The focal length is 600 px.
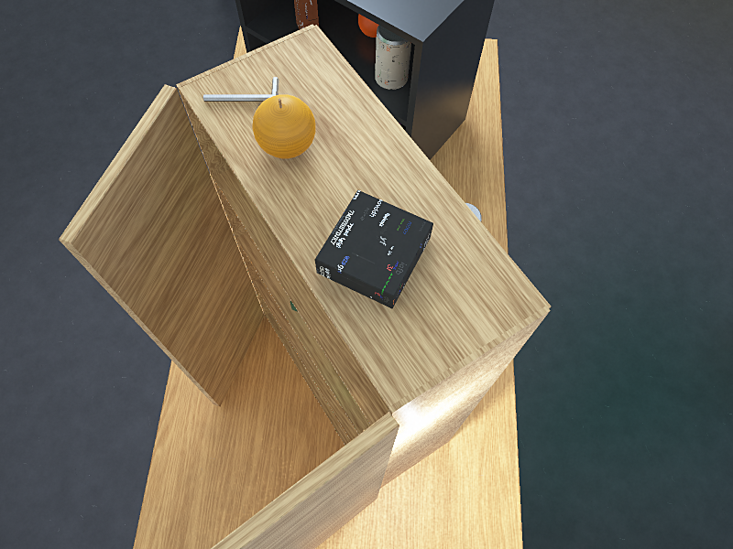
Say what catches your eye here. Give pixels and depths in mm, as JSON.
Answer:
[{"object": "can", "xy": [391, 59], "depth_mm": 1114}, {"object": "hex key", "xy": [244, 97], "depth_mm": 613}, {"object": "box", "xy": [374, 248], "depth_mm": 514}]

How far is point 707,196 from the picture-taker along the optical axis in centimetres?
224.1

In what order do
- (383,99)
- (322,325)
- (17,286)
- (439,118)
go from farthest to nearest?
(17,286) > (439,118) > (383,99) > (322,325)

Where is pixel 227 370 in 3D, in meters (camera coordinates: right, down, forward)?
(-0.256, 0.176, 1.102)

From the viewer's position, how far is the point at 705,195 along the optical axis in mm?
2242

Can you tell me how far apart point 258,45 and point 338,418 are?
853mm

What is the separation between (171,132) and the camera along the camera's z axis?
2.119ft

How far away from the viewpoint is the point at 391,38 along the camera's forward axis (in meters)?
1.08

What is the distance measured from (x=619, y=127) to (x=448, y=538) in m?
1.90

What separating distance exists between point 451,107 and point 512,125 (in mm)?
1174

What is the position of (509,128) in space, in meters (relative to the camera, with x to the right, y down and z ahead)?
(0.567, -0.578, 2.366)

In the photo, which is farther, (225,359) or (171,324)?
(225,359)

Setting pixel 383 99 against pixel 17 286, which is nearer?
pixel 383 99

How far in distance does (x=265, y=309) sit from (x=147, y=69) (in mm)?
1728

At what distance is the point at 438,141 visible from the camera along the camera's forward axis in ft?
4.45

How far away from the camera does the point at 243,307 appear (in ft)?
3.51

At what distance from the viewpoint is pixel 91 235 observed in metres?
0.57

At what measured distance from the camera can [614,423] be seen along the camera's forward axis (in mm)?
1873
